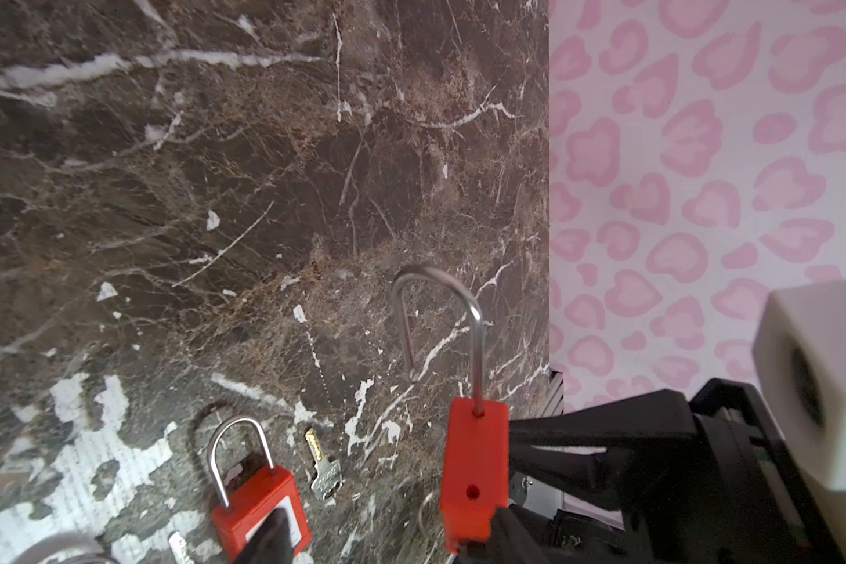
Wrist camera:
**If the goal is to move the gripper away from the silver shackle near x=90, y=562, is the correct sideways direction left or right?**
right

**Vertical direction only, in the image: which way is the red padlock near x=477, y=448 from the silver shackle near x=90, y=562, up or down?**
up

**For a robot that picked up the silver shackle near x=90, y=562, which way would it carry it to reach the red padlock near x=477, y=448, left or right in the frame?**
right

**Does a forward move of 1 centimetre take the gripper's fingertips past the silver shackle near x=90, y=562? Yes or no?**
No.

